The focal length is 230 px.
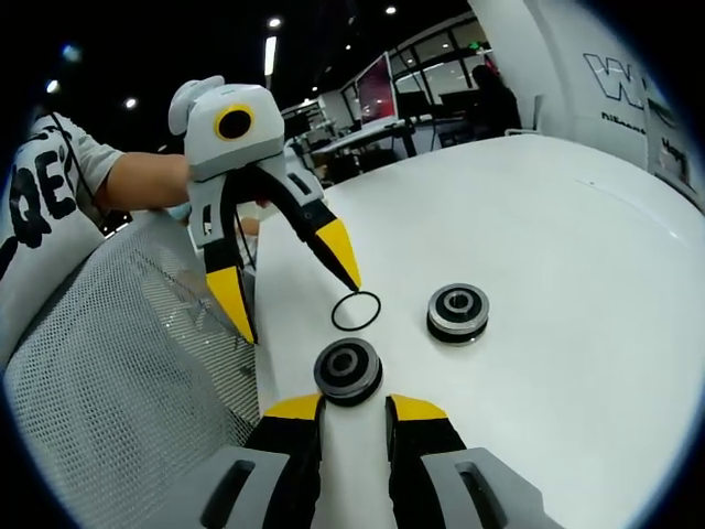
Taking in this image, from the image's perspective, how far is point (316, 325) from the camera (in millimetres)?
192

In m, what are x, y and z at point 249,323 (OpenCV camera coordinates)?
(-0.061, 0.026, 0.124)

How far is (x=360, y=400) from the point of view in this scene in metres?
0.123

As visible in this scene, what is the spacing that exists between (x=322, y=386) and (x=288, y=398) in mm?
38

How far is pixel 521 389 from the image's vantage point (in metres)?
0.096

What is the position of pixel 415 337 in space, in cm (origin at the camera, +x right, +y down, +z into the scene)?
(4.1, 4.0, 15.2)

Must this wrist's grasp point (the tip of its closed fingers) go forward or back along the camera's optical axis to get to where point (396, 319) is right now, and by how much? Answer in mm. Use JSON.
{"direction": "forward", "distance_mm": 46}

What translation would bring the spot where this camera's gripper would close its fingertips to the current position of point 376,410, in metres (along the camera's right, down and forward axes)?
(0.008, 0.015, -0.005)

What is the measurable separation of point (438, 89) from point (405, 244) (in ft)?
12.712

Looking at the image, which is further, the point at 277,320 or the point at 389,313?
the point at 277,320

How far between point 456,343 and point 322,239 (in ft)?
0.351

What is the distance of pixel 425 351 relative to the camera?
0.464 feet

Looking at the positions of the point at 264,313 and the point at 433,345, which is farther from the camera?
the point at 264,313

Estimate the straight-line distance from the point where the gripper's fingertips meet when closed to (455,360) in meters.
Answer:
0.059

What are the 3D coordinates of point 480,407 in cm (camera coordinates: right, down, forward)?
(6.9, 7.0, 10.0)

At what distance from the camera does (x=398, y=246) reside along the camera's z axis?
245 mm

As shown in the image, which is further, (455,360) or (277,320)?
(277,320)

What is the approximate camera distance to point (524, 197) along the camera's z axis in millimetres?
248

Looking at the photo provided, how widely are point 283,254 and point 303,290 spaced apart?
0.113 metres

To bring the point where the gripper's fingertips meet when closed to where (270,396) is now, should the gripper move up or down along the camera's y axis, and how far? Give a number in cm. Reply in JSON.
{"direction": "down", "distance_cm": 2.4}

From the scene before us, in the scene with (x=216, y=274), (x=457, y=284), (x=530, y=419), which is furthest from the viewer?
(x=457, y=284)

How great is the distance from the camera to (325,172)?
2949mm

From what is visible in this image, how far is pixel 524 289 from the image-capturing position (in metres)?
0.146

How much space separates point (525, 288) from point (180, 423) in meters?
0.283

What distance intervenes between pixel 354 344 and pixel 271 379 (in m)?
0.076

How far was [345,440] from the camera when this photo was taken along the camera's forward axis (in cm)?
11.1

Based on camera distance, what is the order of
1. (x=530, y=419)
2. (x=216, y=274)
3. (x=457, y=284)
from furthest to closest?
(x=457, y=284), (x=216, y=274), (x=530, y=419)
